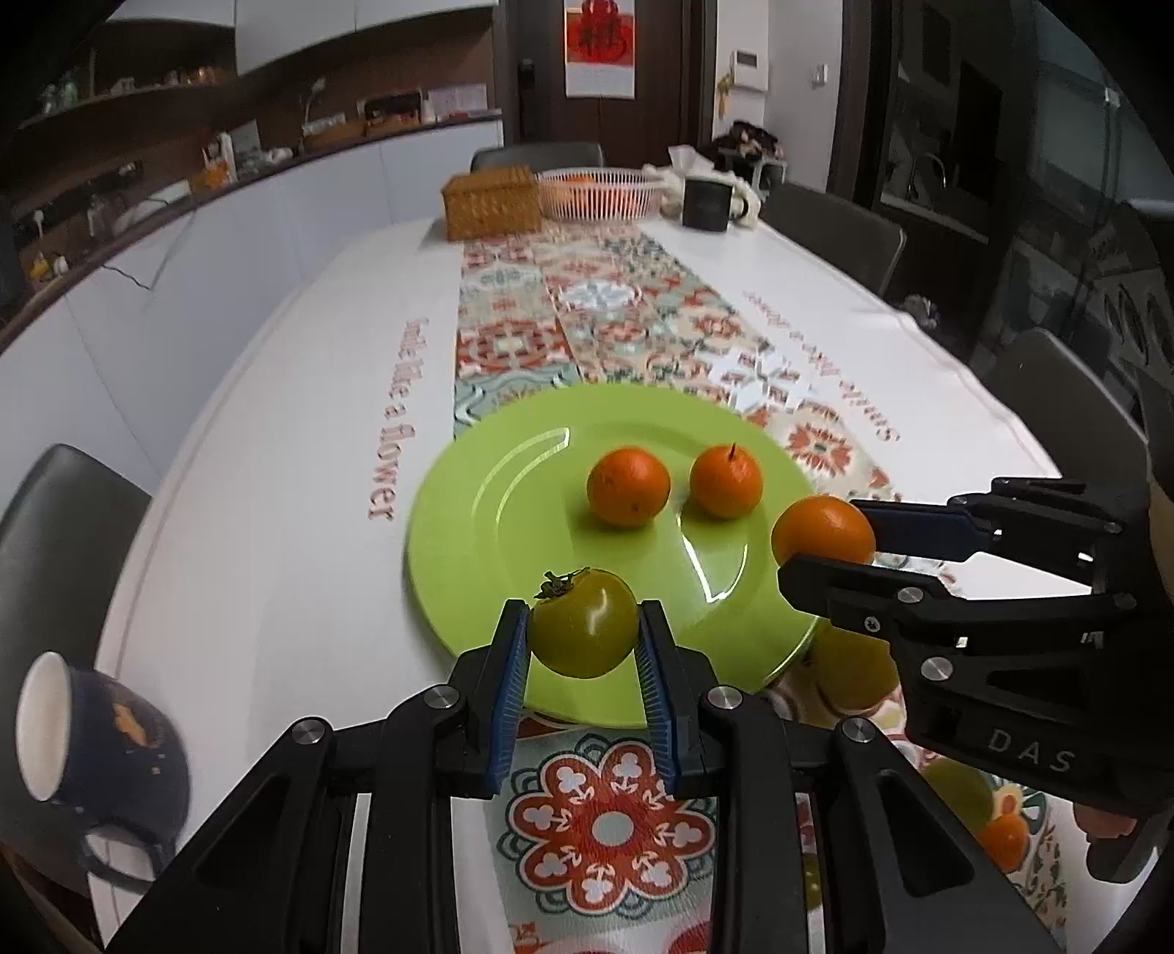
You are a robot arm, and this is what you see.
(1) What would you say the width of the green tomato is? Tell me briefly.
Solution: Roughly 26 millimetres.
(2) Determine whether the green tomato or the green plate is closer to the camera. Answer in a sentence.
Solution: The green tomato is closer to the camera.
